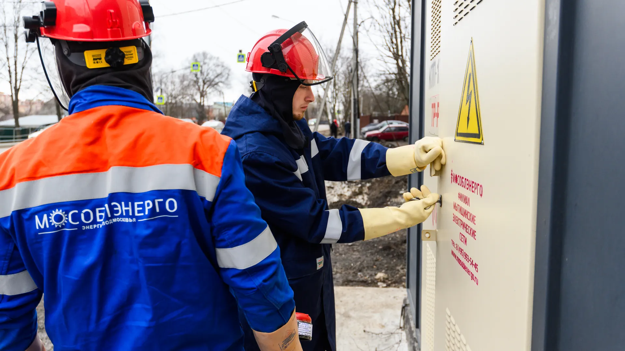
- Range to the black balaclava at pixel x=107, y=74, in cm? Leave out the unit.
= 122.0
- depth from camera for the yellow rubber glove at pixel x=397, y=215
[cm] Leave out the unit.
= 174.8
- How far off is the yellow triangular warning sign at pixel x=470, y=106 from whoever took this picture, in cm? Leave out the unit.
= 134.7
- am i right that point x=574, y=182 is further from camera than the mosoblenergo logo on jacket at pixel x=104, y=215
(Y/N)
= N
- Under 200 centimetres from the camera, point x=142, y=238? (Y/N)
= Y
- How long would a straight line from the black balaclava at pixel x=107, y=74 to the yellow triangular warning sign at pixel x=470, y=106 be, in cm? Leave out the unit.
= 85.9
